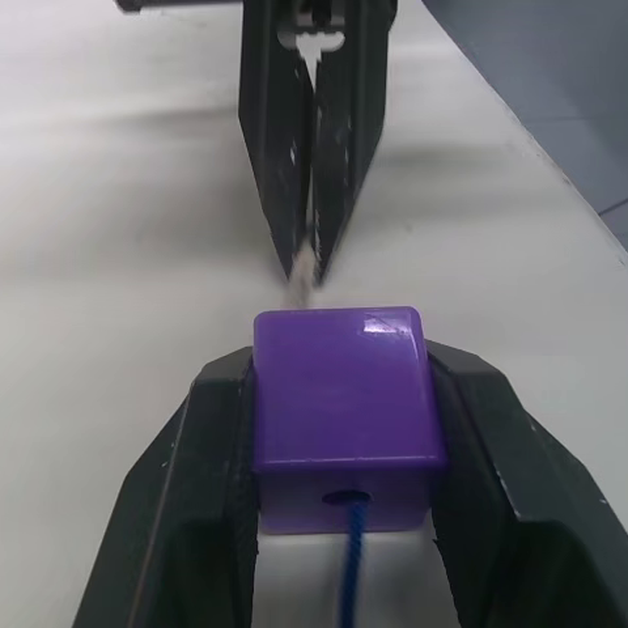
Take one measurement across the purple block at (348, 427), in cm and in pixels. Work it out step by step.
Physical size ≈ 3.5 cm
Endpoints: (345, 309), (351, 517)
Apparent size = √((351 - 345)² + (517 - 309)²) = 208 px
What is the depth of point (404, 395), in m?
0.077
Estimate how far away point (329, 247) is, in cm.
12.1
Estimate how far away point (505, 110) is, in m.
0.176
